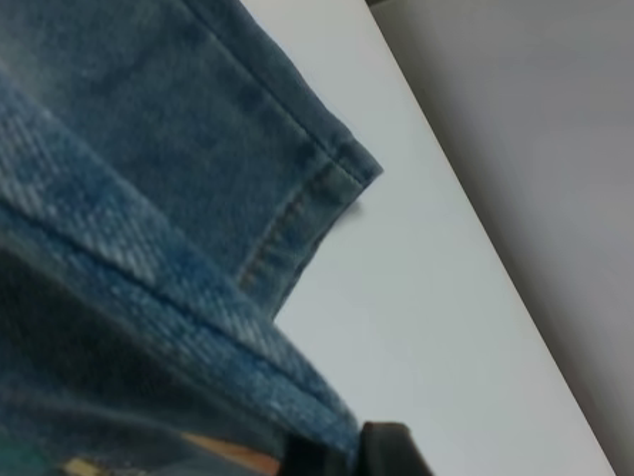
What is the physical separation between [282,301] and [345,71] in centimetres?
10.2

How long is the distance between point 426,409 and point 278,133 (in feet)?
0.470

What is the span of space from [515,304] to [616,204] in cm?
7.4

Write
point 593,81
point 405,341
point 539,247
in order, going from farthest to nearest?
point 539,247, point 405,341, point 593,81

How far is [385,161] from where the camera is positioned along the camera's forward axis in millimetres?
377

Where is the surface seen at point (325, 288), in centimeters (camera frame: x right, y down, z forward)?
(0.4, 2.1, 35.6)

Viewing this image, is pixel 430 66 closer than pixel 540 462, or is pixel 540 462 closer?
pixel 430 66

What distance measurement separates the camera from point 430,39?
38.3cm

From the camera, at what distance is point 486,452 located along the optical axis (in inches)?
16.15

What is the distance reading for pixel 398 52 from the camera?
0.401 metres

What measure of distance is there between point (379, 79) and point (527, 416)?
0.598 feet

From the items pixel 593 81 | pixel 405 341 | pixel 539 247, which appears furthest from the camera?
pixel 539 247

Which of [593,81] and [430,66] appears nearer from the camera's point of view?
[593,81]

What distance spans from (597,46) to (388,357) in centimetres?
15.1

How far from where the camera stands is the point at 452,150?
41.9cm

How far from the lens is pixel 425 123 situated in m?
0.393

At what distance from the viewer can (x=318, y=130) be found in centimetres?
34.6

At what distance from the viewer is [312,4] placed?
0.357 meters

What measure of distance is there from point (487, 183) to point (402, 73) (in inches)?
2.76

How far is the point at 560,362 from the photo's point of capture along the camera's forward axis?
467mm

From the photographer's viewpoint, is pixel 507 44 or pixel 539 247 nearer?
pixel 507 44

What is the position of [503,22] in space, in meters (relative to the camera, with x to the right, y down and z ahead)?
(0.075, -0.086, 0.353)

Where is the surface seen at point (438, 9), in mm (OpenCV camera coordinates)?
(51, -96, 370)
